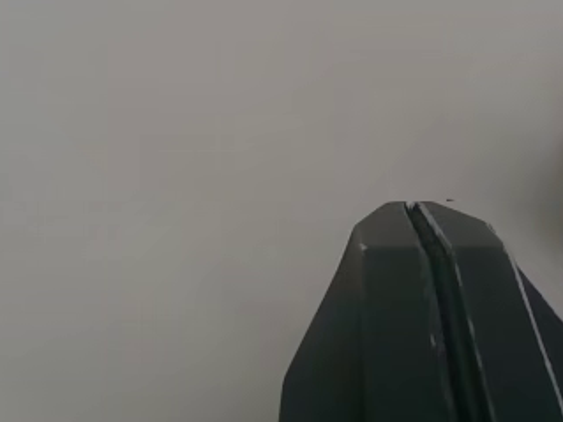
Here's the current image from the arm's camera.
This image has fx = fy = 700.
Which is more close to camera, the point at [420, 357] or the point at [387, 211]?
The point at [420, 357].
Let me check the distance from the point at [387, 211] to the point at [450, 366]. Round it. Say it as you would aloud.
One inch.
Distance of the point at [438, 288] from the lens? Round it. Say it as you would aloud.
Three inches.
Is the gap between the camera and the point at [394, 320] smaller than 5 inches?
Yes.
Is it more than 4 inches from the camera to the point at [360, 357]?
No.
